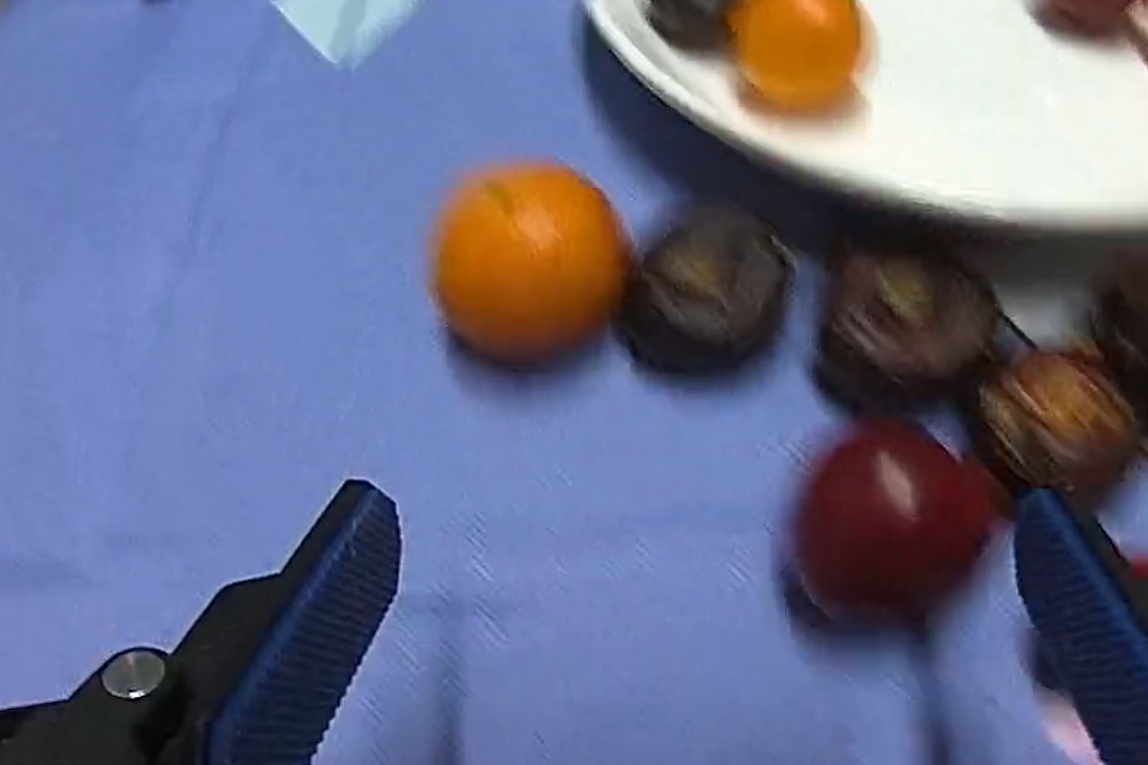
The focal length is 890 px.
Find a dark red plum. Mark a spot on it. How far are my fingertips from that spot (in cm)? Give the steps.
Where the fingertips would meet: pixel (703, 491), depth ≈ 13.1 cm
Dark red plum: pixel (900, 525), depth ≈ 14.5 cm
Ahead = object depth - fingertip depth = 14.5 - 13.1 = 1.4 cm
Right of the fingertips ≈ 3.4 cm
Down from the fingertips ≈ 1.1 cm
Distance = √(ahead² + right² + down²) = √(1.4² + 3.4² + 1.1²) = 3.8 cm
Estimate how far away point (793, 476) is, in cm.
18.7
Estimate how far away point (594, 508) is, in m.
0.186
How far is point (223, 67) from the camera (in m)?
0.307
